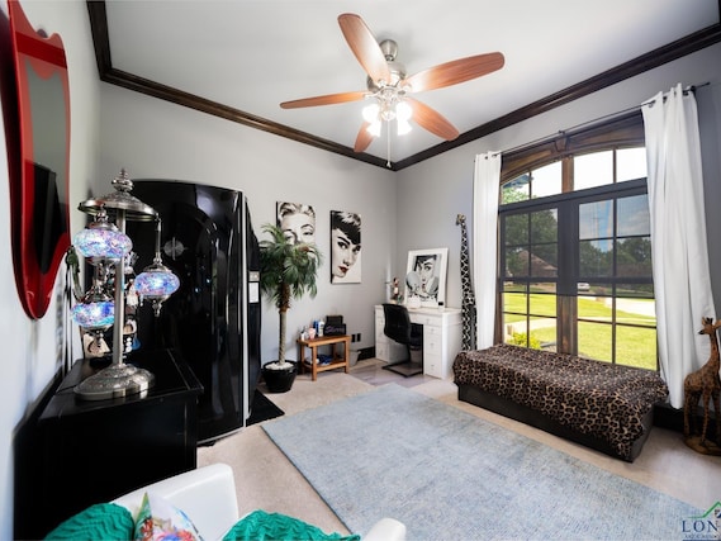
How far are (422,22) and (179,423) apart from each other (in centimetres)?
269

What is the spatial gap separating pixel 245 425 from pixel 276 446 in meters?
0.40

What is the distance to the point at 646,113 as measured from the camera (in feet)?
7.66

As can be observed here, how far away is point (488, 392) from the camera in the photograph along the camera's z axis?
267cm

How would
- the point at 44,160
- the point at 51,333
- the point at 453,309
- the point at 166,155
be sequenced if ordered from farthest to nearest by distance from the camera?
the point at 453,309, the point at 166,155, the point at 51,333, the point at 44,160

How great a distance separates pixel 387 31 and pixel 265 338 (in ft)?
10.3

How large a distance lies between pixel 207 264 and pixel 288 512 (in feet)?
5.41

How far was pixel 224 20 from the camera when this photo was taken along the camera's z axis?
2.21m

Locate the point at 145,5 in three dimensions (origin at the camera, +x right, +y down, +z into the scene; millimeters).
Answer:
(-1397, -1729, 2113)

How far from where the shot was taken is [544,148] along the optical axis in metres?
3.15

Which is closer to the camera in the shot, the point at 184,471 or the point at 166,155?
the point at 184,471

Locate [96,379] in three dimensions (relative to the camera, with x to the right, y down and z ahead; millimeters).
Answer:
(-837, 349, 1042)

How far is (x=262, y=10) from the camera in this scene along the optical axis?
6.90 ft

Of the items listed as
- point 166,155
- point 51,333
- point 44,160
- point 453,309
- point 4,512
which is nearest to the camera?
point 4,512

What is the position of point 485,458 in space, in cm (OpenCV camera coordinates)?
(83, 124, 200)

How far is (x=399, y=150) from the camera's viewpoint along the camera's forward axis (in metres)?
4.37

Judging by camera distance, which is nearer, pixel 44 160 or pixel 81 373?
pixel 44 160

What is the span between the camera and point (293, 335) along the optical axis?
3.87 meters

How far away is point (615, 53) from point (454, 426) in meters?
3.25

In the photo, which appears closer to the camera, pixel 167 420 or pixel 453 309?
pixel 167 420

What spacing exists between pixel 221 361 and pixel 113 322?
1353 millimetres

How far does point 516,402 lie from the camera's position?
96.5 inches

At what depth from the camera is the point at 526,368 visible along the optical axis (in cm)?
257
